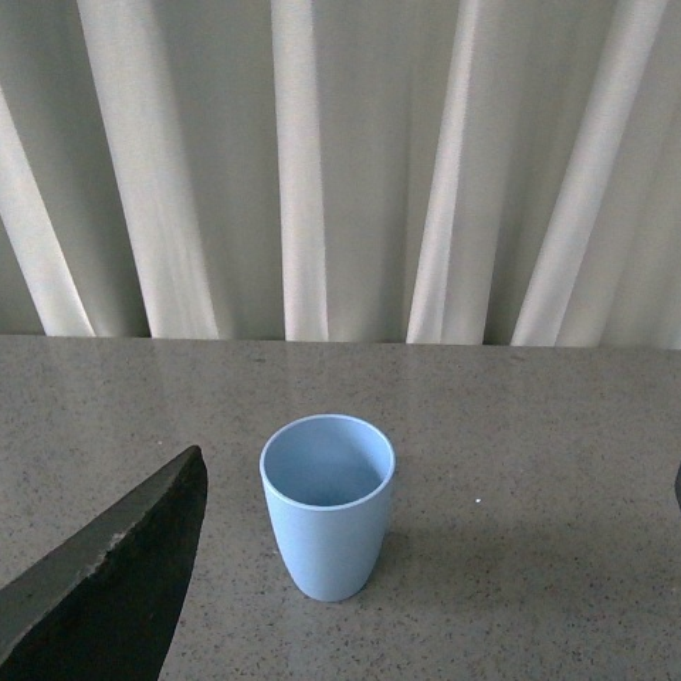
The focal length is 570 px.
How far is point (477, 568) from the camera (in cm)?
39.2
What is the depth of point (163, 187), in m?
0.52
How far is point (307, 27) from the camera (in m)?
0.44
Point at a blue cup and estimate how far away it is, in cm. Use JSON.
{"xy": [329, 464], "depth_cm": 37.9}
